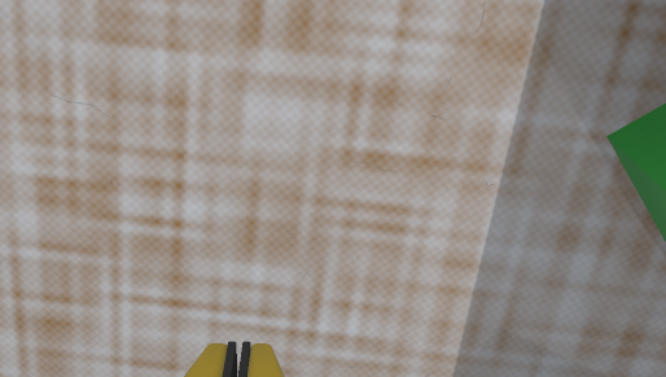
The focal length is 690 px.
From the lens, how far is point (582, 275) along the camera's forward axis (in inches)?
6.55

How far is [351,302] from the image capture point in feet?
0.56

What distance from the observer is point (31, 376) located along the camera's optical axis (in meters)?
0.18

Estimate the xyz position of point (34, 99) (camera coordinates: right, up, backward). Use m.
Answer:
(-0.066, 0.020, -0.147)

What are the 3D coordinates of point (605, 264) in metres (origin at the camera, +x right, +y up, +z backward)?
(0.063, -0.018, -0.165)

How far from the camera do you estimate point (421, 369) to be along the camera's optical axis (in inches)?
7.00

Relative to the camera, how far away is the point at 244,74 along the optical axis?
0.478 feet

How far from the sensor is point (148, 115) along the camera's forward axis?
0.489ft

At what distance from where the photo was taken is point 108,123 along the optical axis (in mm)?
150

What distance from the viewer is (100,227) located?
0.526 feet

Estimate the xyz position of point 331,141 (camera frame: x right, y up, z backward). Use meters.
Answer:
(-0.001, 0.010, -0.152)

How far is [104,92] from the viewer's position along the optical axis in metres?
0.15
